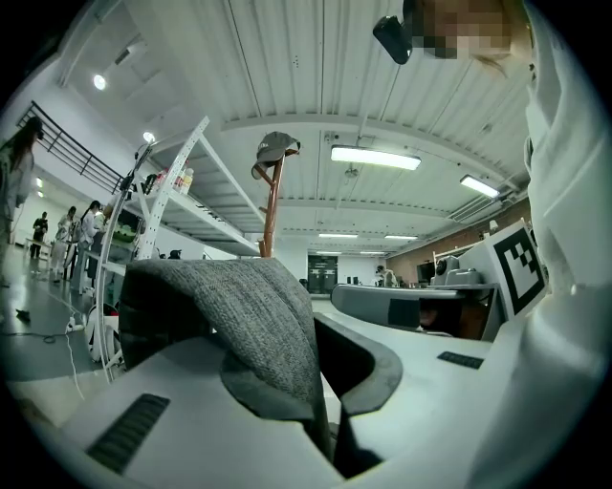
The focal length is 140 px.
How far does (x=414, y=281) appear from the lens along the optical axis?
4.794m

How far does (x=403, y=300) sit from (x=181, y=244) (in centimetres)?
462.3

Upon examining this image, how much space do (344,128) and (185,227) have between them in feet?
6.181

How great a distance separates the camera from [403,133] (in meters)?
1.254

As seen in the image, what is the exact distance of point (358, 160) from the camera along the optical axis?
158.1 centimetres

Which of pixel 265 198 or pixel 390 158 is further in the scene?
pixel 265 198

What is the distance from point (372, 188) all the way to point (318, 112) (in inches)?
72.84

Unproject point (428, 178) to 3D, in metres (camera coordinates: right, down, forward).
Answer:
(2.285, -1.218, 2.073)

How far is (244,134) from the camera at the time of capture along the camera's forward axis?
1591 millimetres

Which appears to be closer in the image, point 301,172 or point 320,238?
point 301,172

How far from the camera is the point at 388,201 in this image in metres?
3.074

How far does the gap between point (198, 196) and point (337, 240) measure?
166.62 inches

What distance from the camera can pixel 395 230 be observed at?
14.717ft

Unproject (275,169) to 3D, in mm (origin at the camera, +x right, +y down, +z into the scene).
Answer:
(-115, -282, 509)

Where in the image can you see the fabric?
(243, 320)

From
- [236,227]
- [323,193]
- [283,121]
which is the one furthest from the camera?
[323,193]

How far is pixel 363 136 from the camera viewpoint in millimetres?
1561

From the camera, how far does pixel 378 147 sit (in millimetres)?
1710
